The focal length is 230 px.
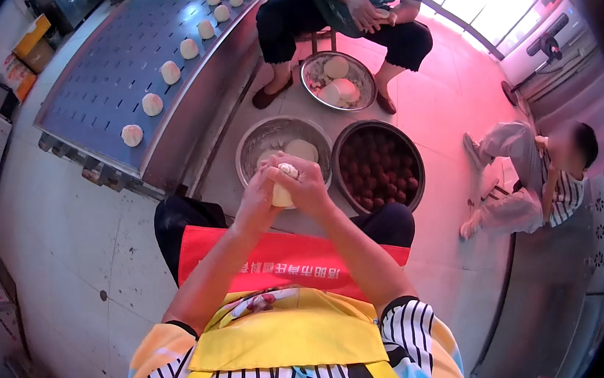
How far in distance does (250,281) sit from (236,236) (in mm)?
218

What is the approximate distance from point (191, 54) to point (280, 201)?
2.098 ft

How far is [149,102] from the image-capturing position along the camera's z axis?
0.53 m

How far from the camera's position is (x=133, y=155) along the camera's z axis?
523 mm

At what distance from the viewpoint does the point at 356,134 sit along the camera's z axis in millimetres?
941

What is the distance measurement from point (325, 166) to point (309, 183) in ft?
1.86

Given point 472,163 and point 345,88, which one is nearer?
point 345,88

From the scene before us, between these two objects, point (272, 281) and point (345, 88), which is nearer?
point (272, 281)

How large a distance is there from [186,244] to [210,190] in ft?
1.57

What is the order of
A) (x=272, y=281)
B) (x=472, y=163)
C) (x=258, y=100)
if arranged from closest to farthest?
(x=272, y=281), (x=258, y=100), (x=472, y=163)

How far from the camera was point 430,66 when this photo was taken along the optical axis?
1324 millimetres

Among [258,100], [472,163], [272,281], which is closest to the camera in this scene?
[272,281]

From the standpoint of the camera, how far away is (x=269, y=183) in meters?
0.35

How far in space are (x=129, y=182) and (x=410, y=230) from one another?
2.988 feet

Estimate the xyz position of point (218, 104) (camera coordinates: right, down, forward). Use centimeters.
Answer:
(-29.7, -30.7, 73.3)

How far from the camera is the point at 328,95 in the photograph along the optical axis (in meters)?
1.01

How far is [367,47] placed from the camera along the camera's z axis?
1158 millimetres

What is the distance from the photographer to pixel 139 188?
64.4 cm

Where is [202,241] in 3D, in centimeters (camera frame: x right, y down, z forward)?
(-20.6, 10.8, 42.6)

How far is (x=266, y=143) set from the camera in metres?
0.95

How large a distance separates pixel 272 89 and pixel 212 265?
0.84 meters

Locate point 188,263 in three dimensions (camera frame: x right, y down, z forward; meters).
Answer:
(-0.232, 0.153, 0.406)
